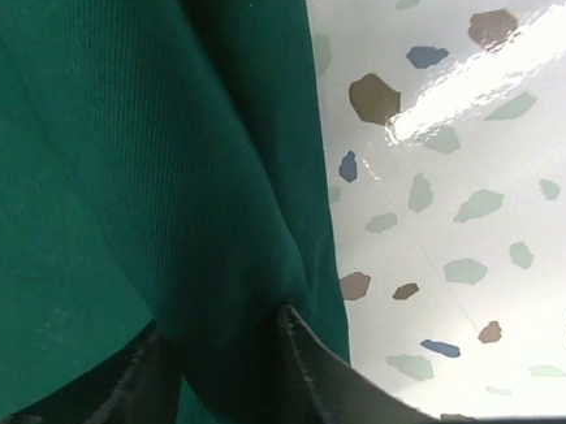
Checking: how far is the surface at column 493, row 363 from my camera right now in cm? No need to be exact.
21

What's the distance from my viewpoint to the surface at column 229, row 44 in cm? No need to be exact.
13

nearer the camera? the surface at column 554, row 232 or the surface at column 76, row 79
surface at column 76, row 79

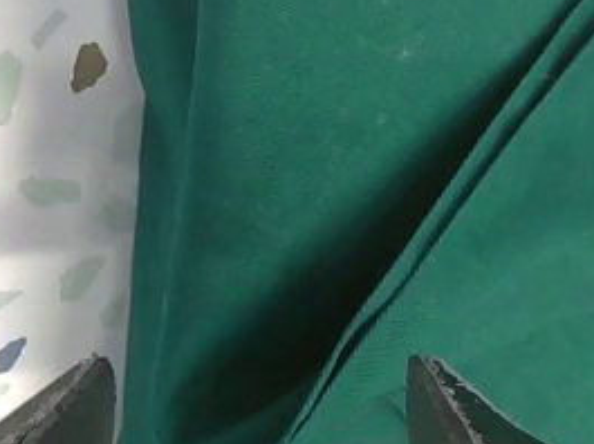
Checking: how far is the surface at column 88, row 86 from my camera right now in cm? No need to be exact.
21

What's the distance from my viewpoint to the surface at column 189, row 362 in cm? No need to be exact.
18

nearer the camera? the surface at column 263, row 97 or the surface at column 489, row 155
surface at column 263, row 97

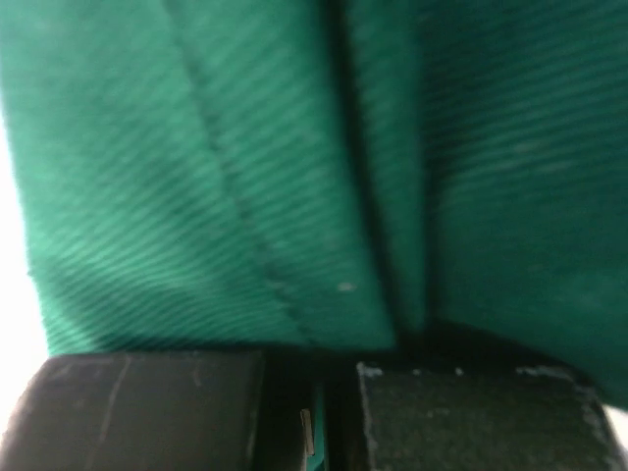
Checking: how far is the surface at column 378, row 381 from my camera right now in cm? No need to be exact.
3

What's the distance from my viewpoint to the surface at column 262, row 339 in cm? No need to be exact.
4

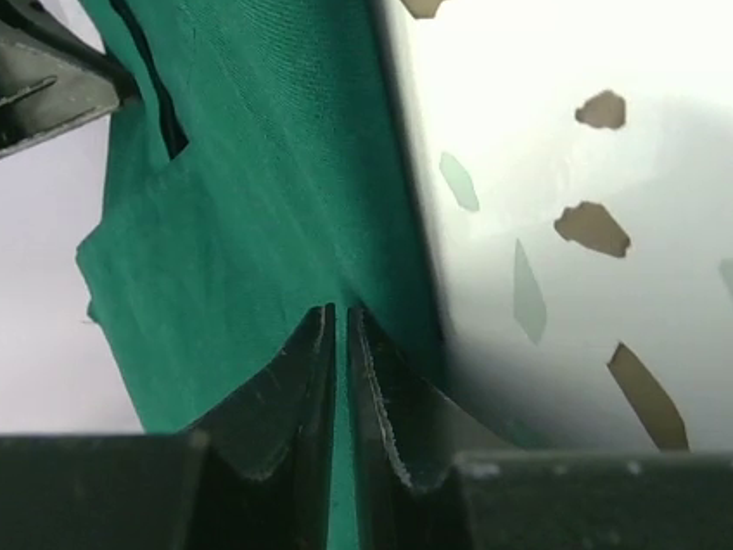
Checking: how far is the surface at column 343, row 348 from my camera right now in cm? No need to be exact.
14

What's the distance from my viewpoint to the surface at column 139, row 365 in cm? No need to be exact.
28

